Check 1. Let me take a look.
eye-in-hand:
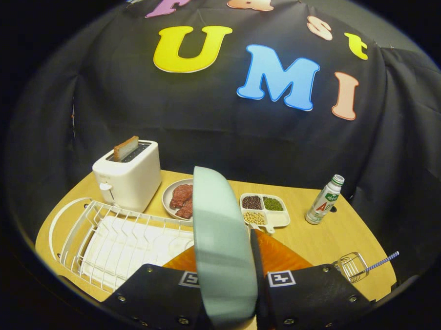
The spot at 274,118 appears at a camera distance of 63 cm.
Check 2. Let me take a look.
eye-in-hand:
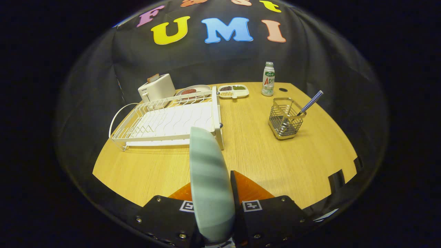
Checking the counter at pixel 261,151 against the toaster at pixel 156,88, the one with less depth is the counter.
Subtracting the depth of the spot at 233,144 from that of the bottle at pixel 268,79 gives 15 cm.
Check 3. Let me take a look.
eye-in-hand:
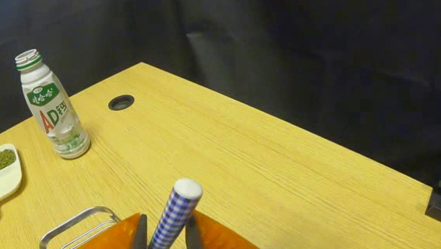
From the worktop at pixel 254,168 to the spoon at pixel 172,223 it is 23 cm.
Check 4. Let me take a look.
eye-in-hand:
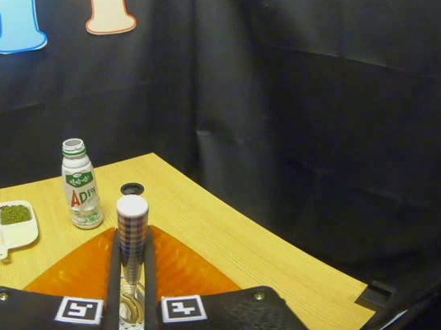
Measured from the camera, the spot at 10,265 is 30 cm away.
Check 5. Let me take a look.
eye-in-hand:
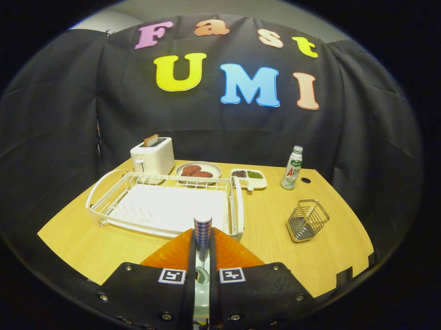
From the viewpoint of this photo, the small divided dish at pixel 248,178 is 63 cm away.
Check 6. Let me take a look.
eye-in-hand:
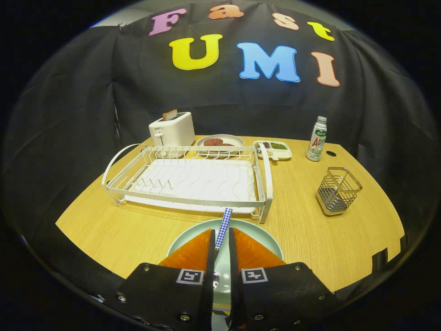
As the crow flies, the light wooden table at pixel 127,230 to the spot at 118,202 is 14 cm.
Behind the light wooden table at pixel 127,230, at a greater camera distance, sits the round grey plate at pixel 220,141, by 40 cm.
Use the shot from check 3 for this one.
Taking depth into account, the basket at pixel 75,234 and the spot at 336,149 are 35 cm apart.
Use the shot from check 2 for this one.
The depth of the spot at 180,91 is 59 cm.
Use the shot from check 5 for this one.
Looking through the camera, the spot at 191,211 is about 43 cm away.
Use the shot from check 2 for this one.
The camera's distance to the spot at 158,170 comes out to 24 cm.
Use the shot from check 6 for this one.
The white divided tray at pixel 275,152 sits 56 cm from the camera.
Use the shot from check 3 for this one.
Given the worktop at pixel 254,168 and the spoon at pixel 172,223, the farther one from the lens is the worktop.
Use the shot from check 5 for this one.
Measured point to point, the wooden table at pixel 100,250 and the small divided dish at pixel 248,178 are 61 cm apart.
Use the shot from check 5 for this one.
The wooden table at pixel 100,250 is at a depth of 23 cm.
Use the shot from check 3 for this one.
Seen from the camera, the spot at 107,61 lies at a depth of 69 cm.
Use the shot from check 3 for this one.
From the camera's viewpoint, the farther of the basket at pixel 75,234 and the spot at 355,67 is the spot at 355,67.
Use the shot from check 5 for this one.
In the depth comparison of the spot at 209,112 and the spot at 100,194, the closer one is the spot at 100,194.
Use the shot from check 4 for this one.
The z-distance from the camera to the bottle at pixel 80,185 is 37 cm.
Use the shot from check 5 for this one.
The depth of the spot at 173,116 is 80 cm.
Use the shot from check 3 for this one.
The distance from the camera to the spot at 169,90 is 52 cm.
